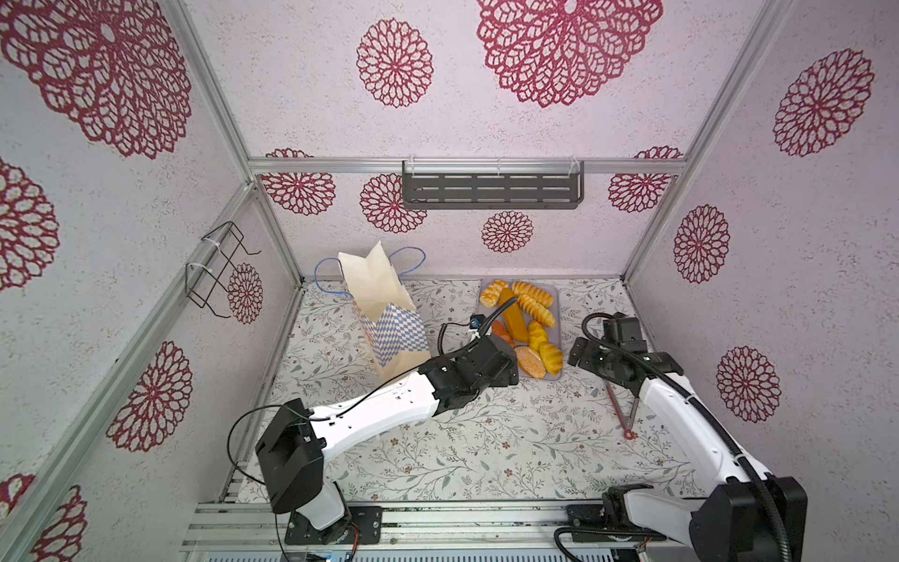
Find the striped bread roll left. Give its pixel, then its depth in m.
(490, 297), 1.128 m
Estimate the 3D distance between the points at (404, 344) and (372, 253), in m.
0.258
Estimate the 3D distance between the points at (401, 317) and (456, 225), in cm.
43.4
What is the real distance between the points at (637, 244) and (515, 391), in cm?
67.0
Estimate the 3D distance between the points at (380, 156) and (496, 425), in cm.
78.1
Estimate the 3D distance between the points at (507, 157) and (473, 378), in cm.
66.0
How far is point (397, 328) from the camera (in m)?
0.873
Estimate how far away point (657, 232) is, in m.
1.105
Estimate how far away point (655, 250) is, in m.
1.142
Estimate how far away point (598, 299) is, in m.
1.186
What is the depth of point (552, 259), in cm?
125.0
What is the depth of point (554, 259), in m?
1.248
